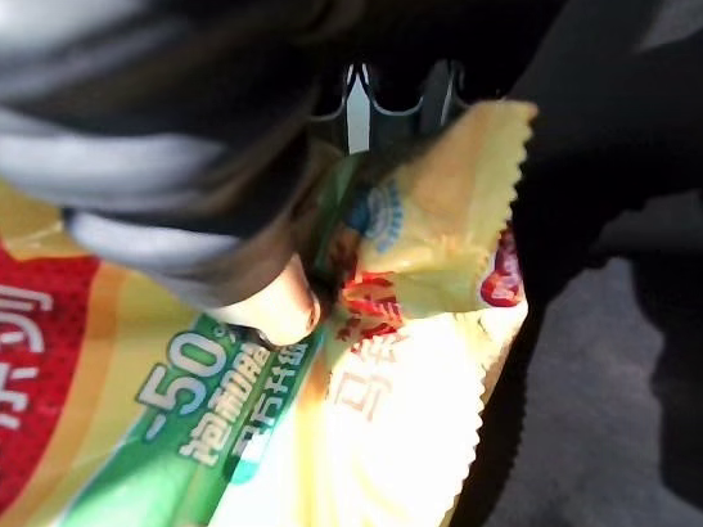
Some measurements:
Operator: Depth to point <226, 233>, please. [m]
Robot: 0.070
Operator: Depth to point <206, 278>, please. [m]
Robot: 0.075
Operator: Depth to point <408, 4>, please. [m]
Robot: 0.080
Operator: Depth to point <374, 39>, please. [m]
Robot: 0.088
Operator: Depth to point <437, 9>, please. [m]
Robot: 0.090
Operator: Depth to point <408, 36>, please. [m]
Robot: 0.097
